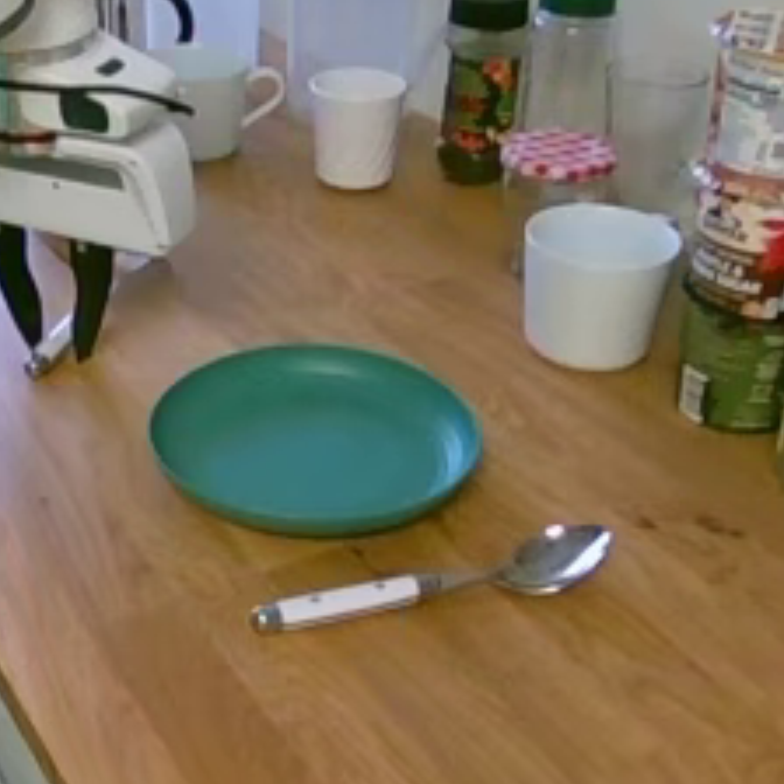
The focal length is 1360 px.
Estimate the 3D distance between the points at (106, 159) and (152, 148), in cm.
2.8
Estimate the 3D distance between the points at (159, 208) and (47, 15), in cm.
12.2
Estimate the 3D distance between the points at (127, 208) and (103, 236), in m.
0.030
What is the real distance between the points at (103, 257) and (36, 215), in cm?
4.8
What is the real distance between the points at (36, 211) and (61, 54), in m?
0.110
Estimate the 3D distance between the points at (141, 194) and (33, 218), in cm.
9.1
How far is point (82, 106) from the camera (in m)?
0.761
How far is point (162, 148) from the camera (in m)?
0.786
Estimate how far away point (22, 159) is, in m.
0.826
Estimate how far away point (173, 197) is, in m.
0.797
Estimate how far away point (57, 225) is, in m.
0.838
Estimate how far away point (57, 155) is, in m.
0.812
